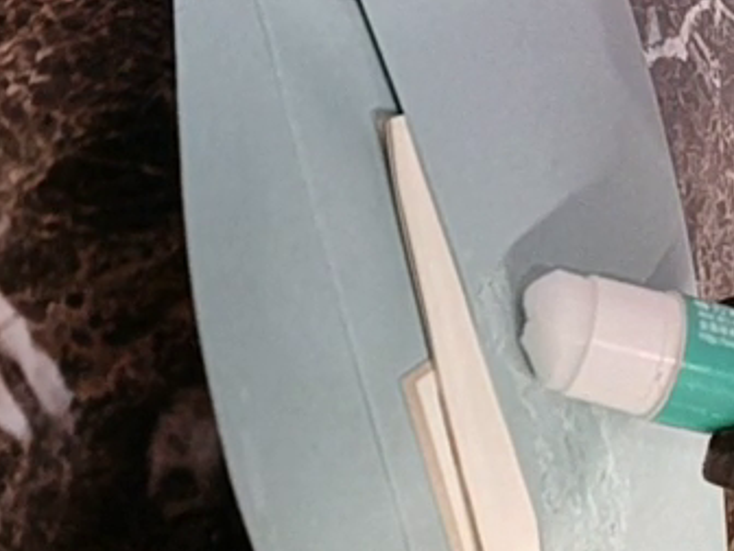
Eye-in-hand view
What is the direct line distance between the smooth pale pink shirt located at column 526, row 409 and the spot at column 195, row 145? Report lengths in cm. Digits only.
Can't see any smooth pale pink shirt.
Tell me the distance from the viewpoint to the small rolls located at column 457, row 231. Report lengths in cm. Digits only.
Small rolls not visible.
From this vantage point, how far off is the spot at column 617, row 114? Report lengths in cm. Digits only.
15.8
